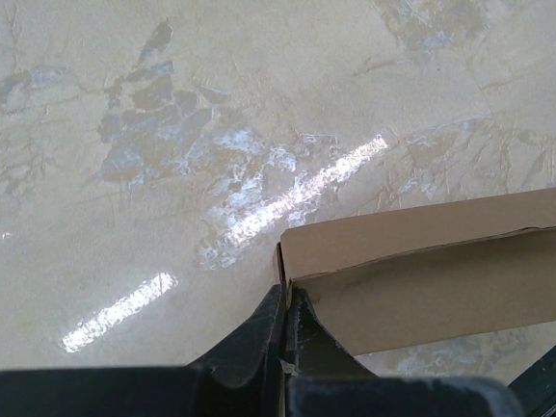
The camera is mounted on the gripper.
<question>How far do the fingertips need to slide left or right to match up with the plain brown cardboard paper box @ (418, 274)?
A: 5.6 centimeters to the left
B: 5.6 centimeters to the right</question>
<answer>B</answer>
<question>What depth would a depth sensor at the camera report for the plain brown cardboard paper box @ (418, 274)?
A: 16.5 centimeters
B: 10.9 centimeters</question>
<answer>A</answer>
